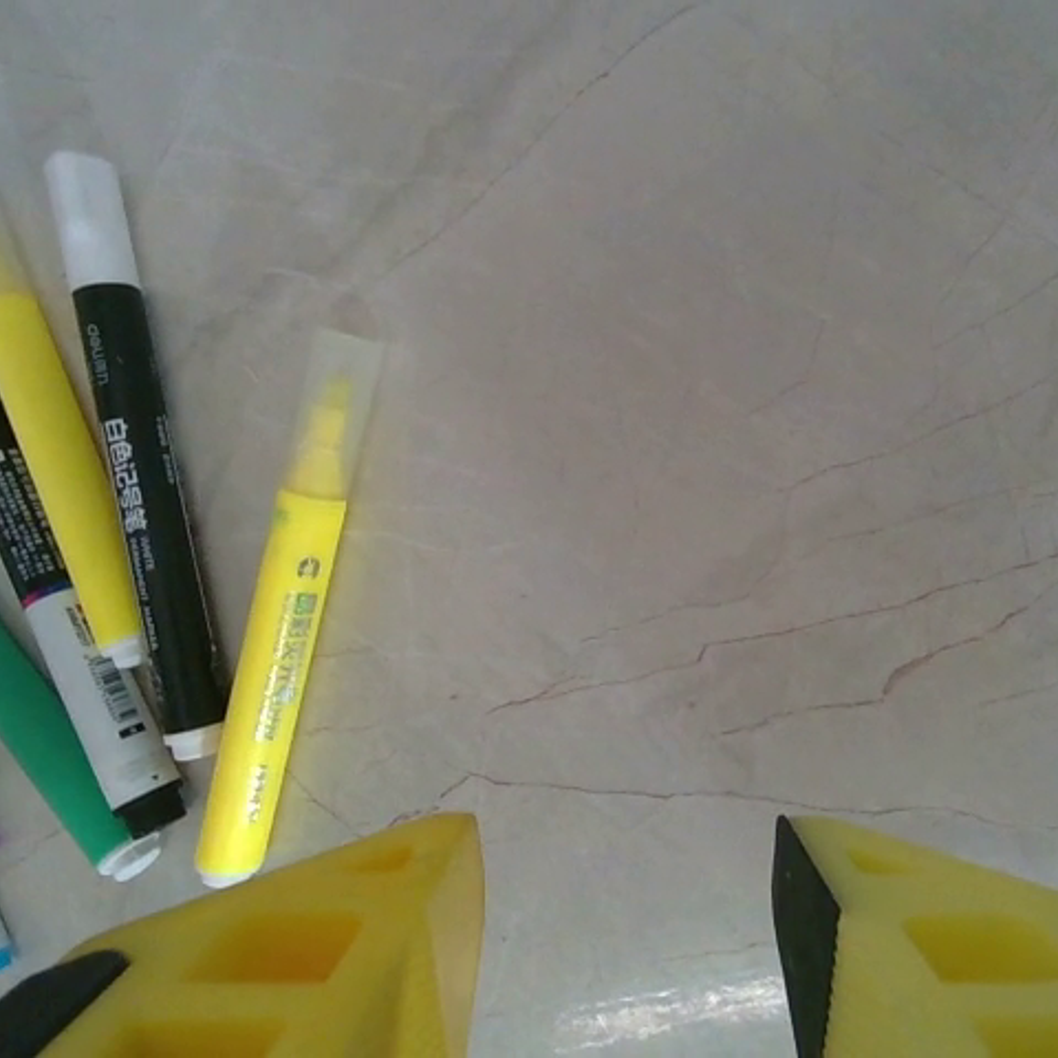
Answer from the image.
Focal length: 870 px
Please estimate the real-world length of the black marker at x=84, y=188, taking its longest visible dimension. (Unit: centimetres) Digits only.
14.4
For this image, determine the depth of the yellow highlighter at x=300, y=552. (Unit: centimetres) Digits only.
18.7
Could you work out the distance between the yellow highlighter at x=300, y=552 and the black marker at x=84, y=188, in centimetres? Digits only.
10.2
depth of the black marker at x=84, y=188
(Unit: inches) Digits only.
7.9
